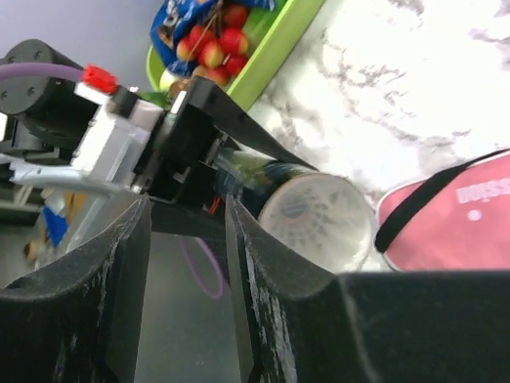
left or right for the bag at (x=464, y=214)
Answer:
The answer is right.
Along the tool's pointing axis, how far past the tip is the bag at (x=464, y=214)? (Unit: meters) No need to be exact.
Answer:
That'd be 0.11 meters.
